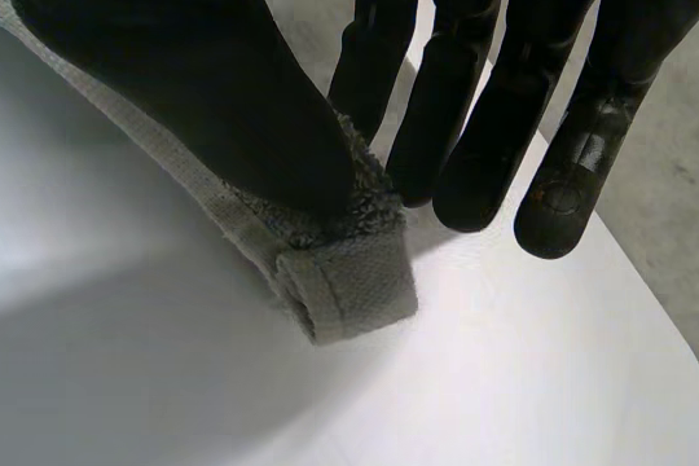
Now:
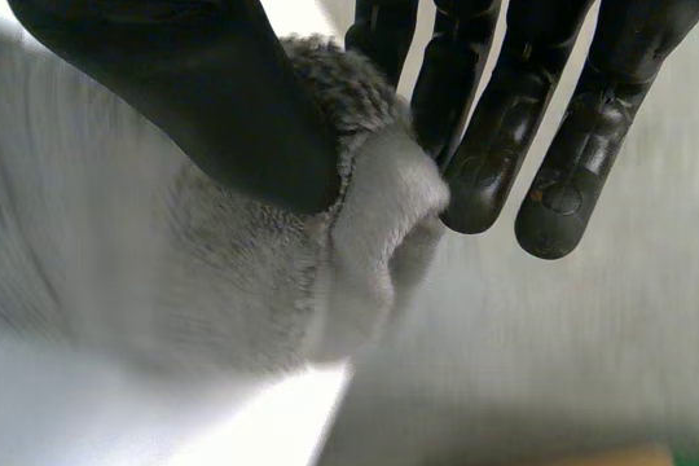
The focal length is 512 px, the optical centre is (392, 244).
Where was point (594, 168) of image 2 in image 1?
moved
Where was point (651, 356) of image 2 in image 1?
out of view
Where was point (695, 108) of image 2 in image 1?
out of view
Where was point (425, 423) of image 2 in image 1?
out of view
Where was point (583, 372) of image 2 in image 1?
out of view
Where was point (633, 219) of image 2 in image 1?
out of view
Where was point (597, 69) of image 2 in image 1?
on the gripper
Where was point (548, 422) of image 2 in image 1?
out of view
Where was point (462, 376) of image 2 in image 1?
out of view
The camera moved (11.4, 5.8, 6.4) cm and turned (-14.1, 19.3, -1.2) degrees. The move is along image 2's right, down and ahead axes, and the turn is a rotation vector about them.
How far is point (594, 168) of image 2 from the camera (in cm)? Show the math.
Same point in image 1: it moved, so can't triangulate
Depth ≈ 11.0 cm
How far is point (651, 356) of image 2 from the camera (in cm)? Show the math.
Same point in image 1: out of view, so can't triangulate
Depth ≈ 72.2 cm
